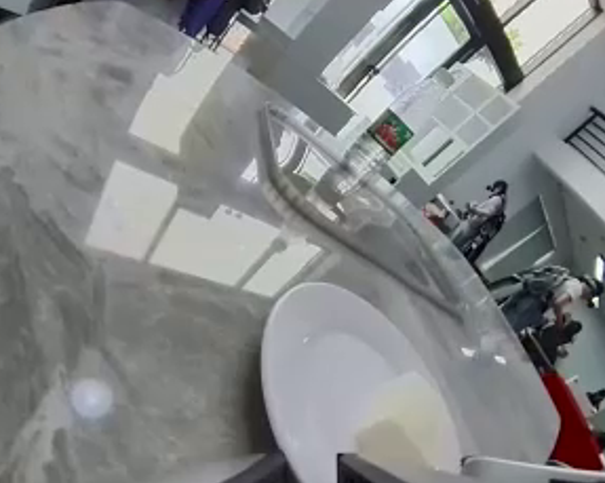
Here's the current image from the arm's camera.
The spot at (517, 239) is further than the spot at (66, 36) by how much? Use meters. Digits only.
5.44
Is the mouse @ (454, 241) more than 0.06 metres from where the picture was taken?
Not in this picture.
Find the plate. Give the pixel, then the depth in meters.
(325, 376), 0.13 metres
Does the spot at (454, 22) lie farther from the camera than the spot at (34, 188)?
Yes.
